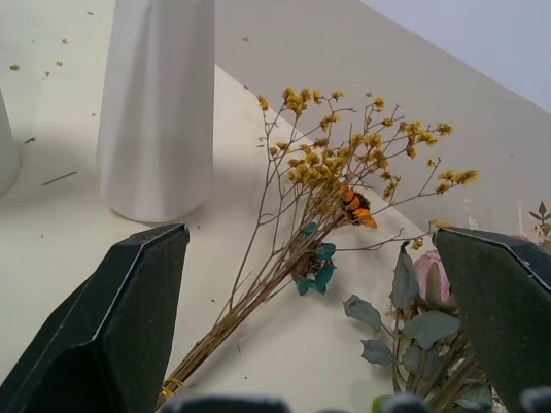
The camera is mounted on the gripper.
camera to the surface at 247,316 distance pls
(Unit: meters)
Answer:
0.247 meters.
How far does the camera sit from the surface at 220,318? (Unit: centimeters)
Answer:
24.0 centimeters.
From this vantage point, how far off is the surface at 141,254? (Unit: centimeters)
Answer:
7.7 centimeters.
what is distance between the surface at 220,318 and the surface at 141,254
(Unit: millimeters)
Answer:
173 millimeters.
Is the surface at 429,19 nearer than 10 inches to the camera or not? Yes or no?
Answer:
No.
